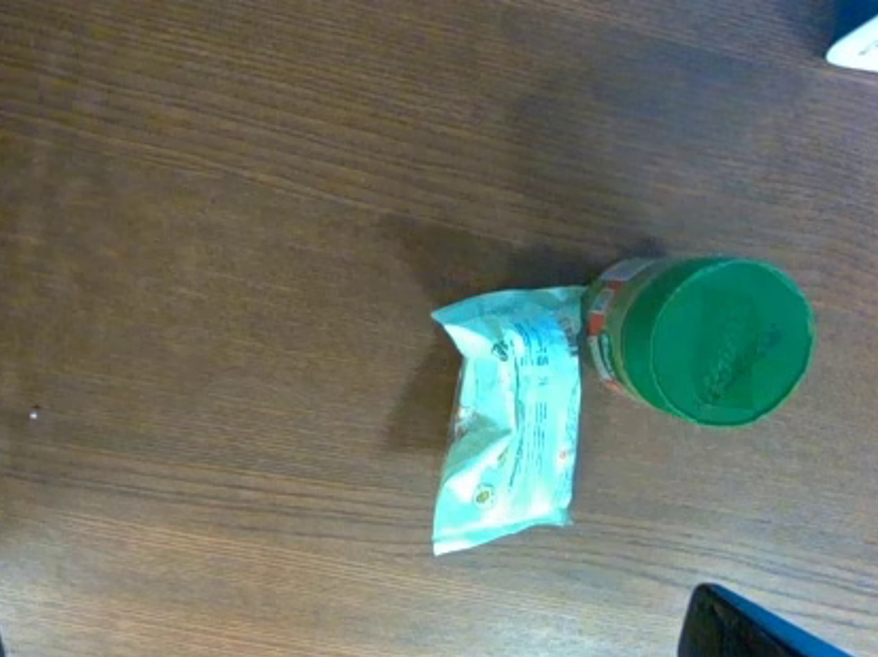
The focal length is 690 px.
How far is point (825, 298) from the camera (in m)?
0.35
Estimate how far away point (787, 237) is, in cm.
34.4
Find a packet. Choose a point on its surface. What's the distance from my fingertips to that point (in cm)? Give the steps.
Where the fingertips would meet: pixel (340, 628), depth ≈ 9.5 cm
Packet: pixel (511, 328), depth ≈ 29.7 cm
Ahead = object depth - fingertip depth = 29.7 - 9.5 = 20.2 cm
Right of the fingertips ≈ 7.1 cm
Down from the fingertips ≈ -5.8 cm
Total distance = sqrt(ahead^2 + right^2 + down^2) = sqrt(20.2^2 + 7.1^2 + (-5.8)^2) = 22.2 cm
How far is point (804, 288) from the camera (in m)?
0.35
